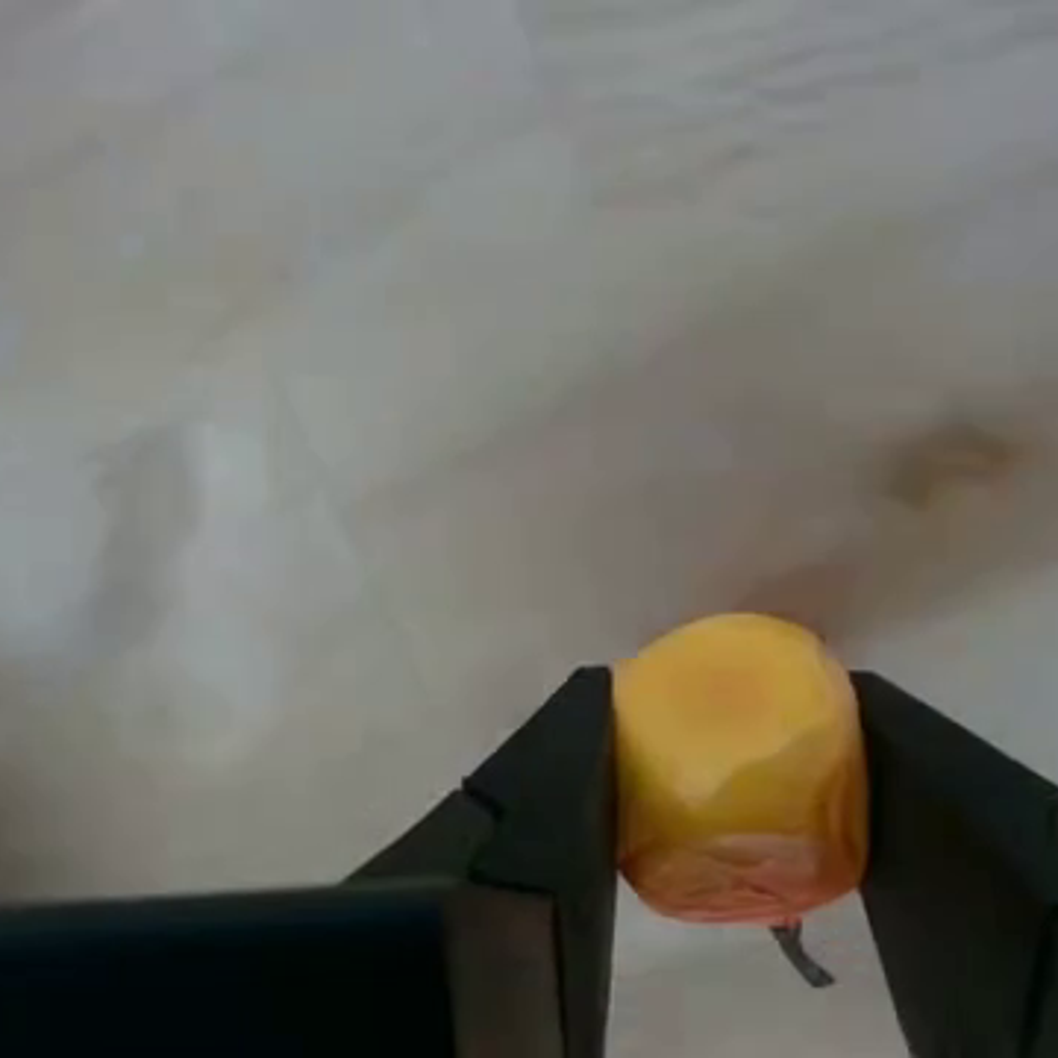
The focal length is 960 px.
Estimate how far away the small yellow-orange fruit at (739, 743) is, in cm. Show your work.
True size ~ 3.0 cm
Endpoints: (735, 615), (746, 923)
Apparent size = sqrt((746 - 735)**2 + (923 - 615)**2) = 308 px
Depth = focal length * true size / apparent size = 960 * 3.0 / 308 = 9.4 cm
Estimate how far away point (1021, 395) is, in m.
0.113
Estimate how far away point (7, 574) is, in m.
0.135
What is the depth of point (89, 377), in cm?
12.6
